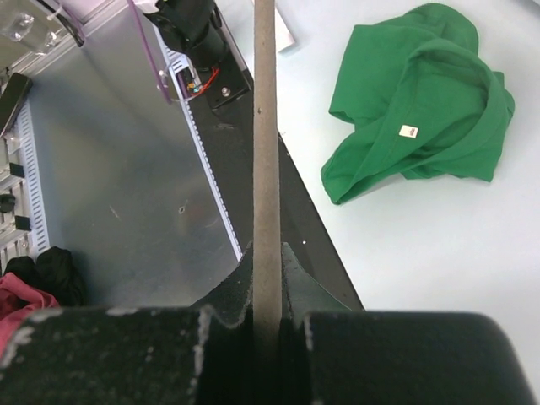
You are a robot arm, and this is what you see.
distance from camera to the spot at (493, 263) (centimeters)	36.3
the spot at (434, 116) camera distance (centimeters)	35.7
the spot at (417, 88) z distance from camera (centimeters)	37.7
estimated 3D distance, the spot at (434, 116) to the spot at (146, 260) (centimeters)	45.1
